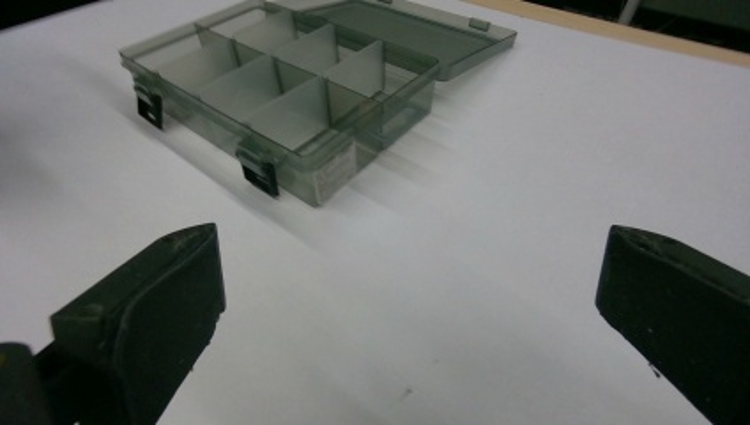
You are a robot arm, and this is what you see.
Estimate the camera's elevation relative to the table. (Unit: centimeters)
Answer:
Approx. 16.9 centimetres.
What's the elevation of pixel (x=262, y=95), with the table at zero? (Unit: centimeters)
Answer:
Approx. 1.8 centimetres.
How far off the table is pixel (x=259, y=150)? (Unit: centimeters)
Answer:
Approx. 3.3 centimetres.
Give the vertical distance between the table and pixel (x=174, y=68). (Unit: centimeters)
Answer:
Approx. 3.7 centimetres.
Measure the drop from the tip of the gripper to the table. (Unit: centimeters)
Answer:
Approx. 8.0 centimetres.
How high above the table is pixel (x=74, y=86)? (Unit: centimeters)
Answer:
Approx. 0.0 centimetres.
